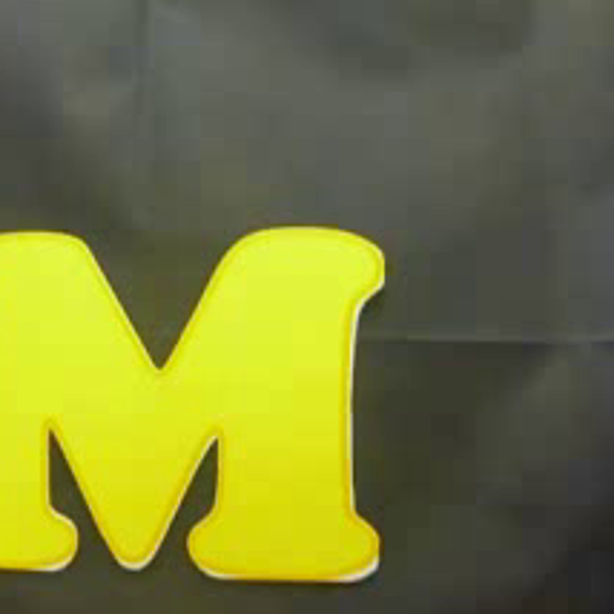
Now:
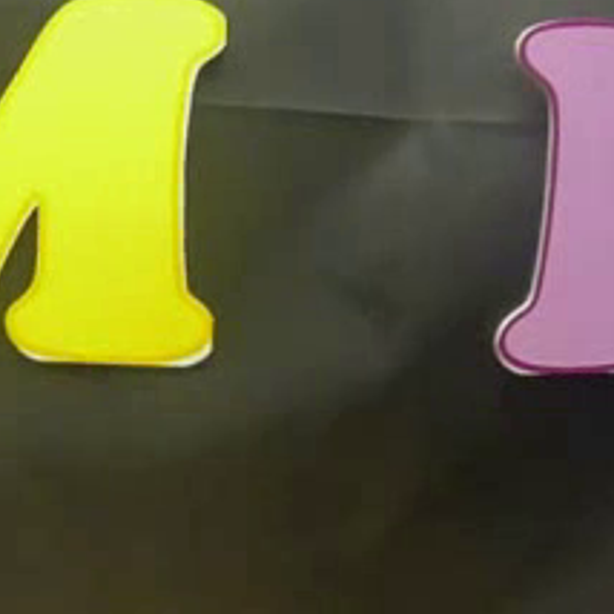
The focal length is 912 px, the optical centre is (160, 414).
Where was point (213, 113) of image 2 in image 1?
[375, 346]
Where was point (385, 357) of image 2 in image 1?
[535, 560]
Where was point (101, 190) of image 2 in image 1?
[276, 423]
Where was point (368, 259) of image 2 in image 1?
[520, 470]
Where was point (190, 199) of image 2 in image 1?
[356, 429]
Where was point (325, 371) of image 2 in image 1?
[480, 576]
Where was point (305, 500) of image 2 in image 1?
out of view
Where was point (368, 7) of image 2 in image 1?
[510, 230]
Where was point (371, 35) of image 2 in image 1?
[514, 258]
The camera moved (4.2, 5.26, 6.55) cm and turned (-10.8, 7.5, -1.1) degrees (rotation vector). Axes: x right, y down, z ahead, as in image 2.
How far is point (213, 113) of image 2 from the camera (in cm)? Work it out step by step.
In image 1: (375, 346)
Lens distortion: too large to triangulate
Estimated depth ~ 62.5 cm
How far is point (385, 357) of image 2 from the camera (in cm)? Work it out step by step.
In image 1: (535, 560)
Lens distortion: too large to triangulate
Estimated depth ~ 67.2 cm
